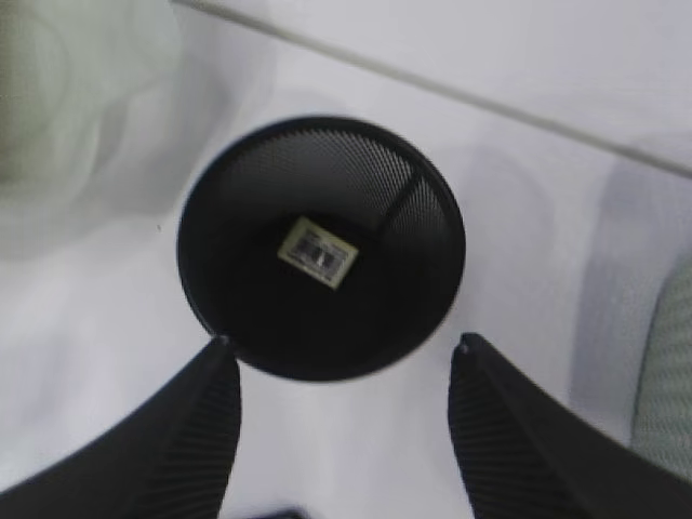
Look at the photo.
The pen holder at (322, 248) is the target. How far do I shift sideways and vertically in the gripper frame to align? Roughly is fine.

Move the gripper 1 centimetre left and 3 centimetres down.

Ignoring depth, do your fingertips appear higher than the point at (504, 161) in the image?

No.

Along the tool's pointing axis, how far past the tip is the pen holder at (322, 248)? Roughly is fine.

Still 12 centimetres.

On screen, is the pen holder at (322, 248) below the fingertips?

No.

